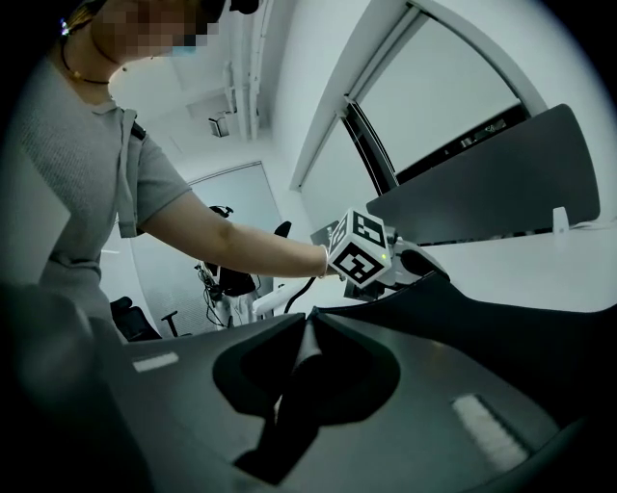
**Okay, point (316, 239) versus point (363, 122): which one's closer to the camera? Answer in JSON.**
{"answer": "point (363, 122)"}

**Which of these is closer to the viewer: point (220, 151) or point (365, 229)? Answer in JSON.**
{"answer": "point (365, 229)"}

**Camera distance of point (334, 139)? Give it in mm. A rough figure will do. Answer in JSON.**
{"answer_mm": 1000}

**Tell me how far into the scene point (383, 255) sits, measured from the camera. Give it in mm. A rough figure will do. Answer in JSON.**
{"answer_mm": 162}

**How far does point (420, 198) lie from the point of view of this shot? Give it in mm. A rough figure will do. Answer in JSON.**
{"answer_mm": 419}

